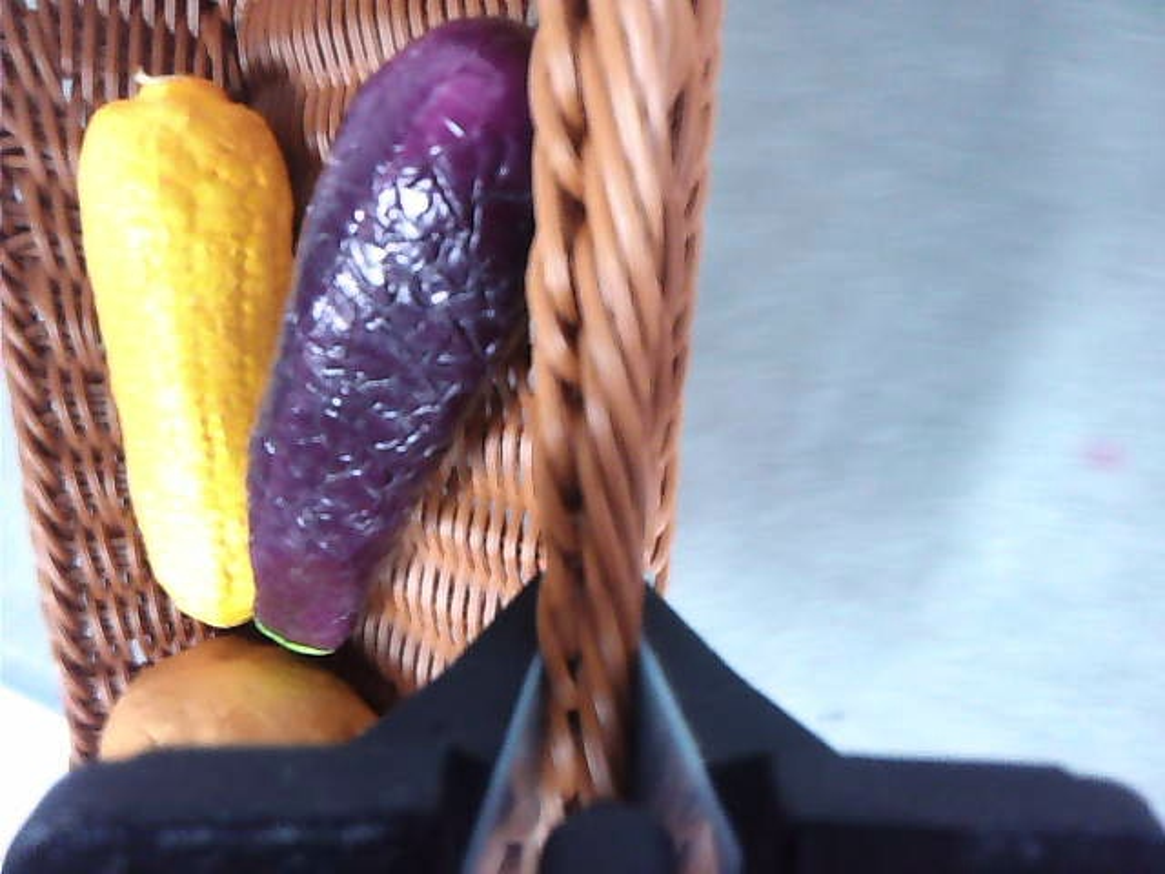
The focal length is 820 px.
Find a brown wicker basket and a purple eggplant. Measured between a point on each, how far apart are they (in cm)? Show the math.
Brown wicker basket: at (556, 483), depth ≈ 10.1 cm
Purple eggplant: at (406, 304), depth ≈ 13.9 cm
Difference in the image plane ≈ 3.9 cm
Depth difference = 13.9 - 10.1 = 3.8 cm
Straight-line distance = sqrt(difference in the image plane^2 + depth difference^2) = sqrt(3.9^2 + 3.8^2) = 5.4 cm
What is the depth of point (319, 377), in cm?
15.0
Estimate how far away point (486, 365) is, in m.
0.149
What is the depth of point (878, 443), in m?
0.300
